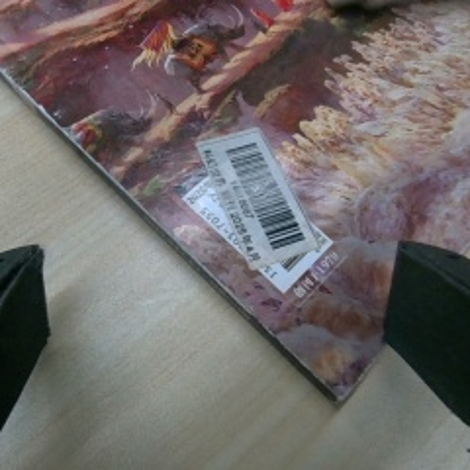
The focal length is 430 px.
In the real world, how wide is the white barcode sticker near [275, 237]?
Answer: 0.7 inches
